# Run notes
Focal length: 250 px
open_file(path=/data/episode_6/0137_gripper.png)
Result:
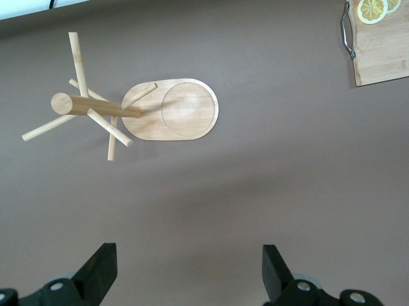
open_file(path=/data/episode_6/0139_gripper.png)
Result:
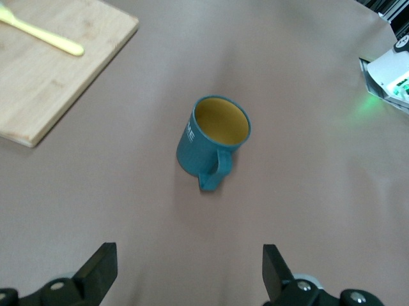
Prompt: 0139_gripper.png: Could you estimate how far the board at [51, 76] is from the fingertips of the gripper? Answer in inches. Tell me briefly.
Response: It's 13.2 in.

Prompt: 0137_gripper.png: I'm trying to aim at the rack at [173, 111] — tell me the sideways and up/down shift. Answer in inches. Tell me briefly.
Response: About 2.6 in to the left and 4.9 in up.

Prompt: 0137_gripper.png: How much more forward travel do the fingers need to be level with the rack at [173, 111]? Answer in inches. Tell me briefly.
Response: Around 16.0 in forward.

